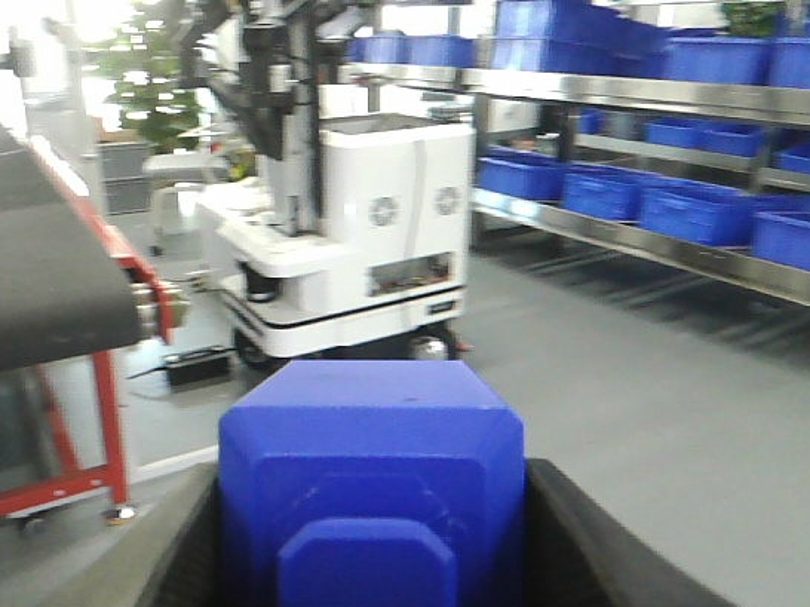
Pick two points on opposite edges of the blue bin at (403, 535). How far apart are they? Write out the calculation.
True size ≈ 4.5 cm
Edges: (223, 535), (522, 535)
Apparent size = 522 - 223 = 299 px
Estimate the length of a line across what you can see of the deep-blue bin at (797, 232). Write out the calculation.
True size ≈ 18.2 cm
Edges: (797, 214), (797, 266)
Apparent size = 266 - 214 = 52 px
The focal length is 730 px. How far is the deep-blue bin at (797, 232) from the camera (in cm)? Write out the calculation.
Depth = focal length × true size / apparent size = 730 × 18.2 / 52 = 255.5 cm
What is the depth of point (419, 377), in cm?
12.8
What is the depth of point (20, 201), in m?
1.588
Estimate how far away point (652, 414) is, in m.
2.035
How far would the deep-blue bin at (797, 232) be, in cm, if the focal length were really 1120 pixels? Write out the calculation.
Depth = focal length × true size / apparent size = 1120 × 18.2 / 52 = 392.0 cm
